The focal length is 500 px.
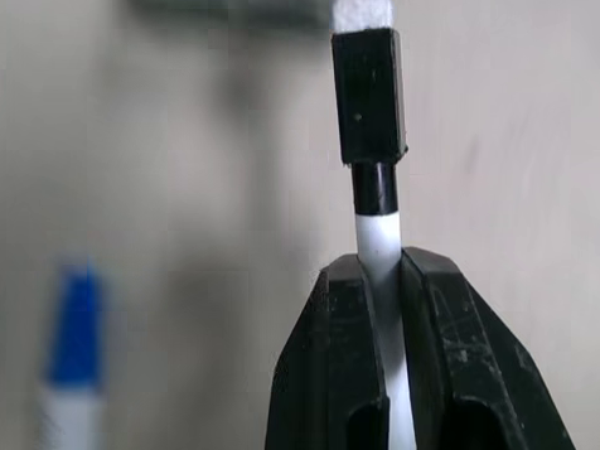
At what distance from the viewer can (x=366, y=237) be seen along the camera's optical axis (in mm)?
94

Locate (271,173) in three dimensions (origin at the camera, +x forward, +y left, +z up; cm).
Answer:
(16.0, 0.9, 1.7)

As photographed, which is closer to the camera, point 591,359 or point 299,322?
point 299,322

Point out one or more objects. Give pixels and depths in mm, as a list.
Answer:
- marker [369, 160]: 89 mm

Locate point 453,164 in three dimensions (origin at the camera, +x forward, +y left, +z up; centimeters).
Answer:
(15.9, -5.0, 2.0)

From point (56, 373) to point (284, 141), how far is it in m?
0.098

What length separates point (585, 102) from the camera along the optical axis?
160 mm

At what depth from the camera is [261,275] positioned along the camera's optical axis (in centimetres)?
15.8

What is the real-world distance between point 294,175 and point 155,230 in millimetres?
47

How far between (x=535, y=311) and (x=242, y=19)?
0.427ft

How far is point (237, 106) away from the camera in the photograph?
0.527 feet

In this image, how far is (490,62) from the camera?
162 mm

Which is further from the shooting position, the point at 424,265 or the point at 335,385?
the point at 424,265

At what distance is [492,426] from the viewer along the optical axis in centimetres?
6.0

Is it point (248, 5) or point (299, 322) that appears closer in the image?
point (299, 322)

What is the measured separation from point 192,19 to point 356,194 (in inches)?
3.75

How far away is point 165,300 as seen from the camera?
159 millimetres

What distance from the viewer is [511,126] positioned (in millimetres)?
160
